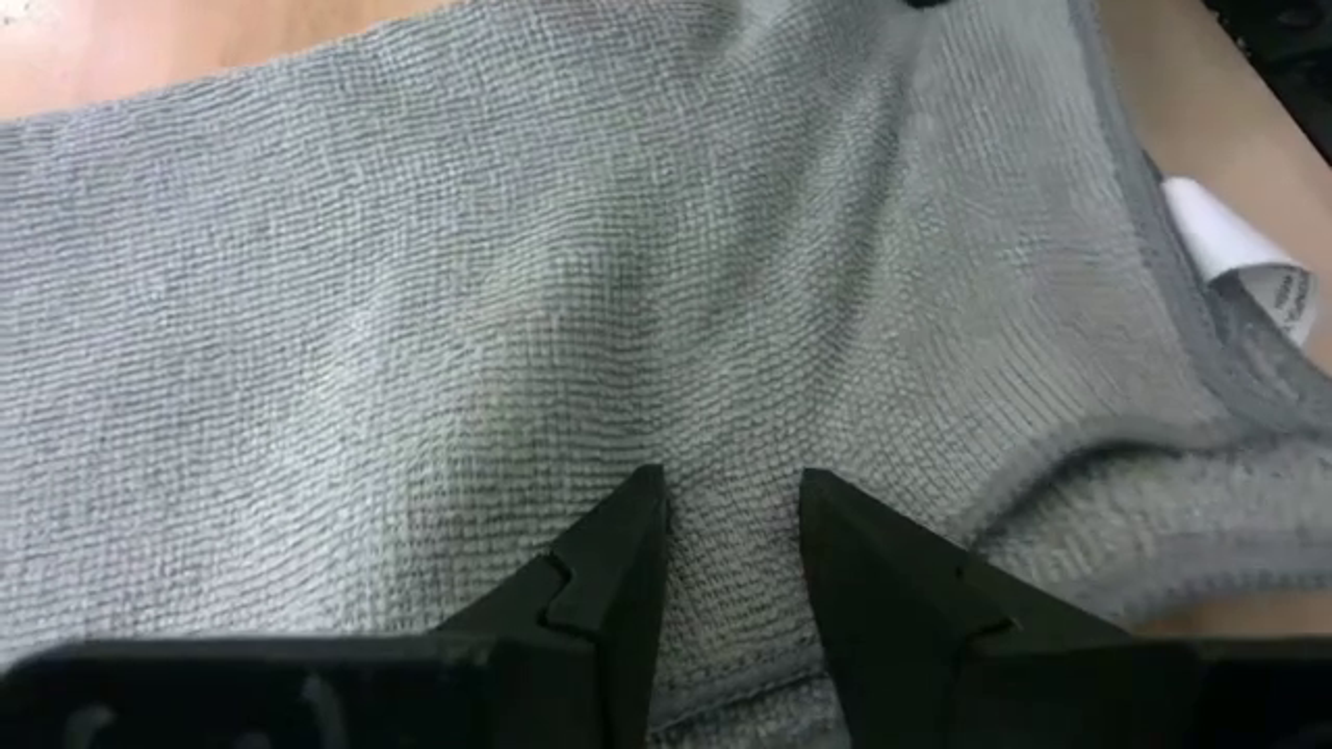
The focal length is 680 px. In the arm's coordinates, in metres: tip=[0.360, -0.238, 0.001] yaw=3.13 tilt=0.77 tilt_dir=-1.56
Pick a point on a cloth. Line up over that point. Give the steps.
Cloth: at (521, 248)
Where the gripper would land: (733, 499)
Gap right in the picture: about -0.037 m
Gap up in the picture: about 0.045 m
Picture right, in the arm's axes = (cos(yaw), sin(yaw)) = (cos(3.13), sin(3.13)) = (-1.000, 0.012)
Picture up, in the arm's axes = (-sin(yaw), cos(yaw)) = (-0.012, -1.000)
Move = gap right * picture right + gap up * picture up = -0.037 * (-1.000, 0.012) + 0.045 * (-0.012, -1.000) = (0.036, -0.045) m
New position = tip + move = (0.360, -0.238) + (0.036, -0.045) = (0.396, -0.283) m
Length of the move = sqrt(0.036^2 + (-0.045)^2) = 0.058 m
Lined up before moving (within 0.02 m)? 0.058 >= 0.02, so no
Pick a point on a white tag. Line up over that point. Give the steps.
White tag: at (1228, 246)
Where the gripper would land: (733, 499)
Gap right in the picture: about 0.085 m
Gap up in the picture: about 0.038 m
Picture right, in the arm's axes = (cos(yaw), sin(yaw)) = (cos(3.13), sin(3.13)) = (-1.000, 0.012)
Picture up, in the arm's axes = (-sin(yaw), cos(yaw)) = (-0.012, -1.000)
Move = gap right * picture right + gap up * picture up = 0.085 * (-1.000, 0.012) + 0.038 * (-0.012, -1.000) = (-0.085, -0.037) m
New position = tip + move = (0.360, -0.238) + (-0.085, -0.037) = (0.275, -0.275) m
Length of the move = sqrt((-0.085)^2 + (-0.037)^2) = 0.093 m
Lined up before moving (within 0.02 m)? 0.093 >= 0.02, so no
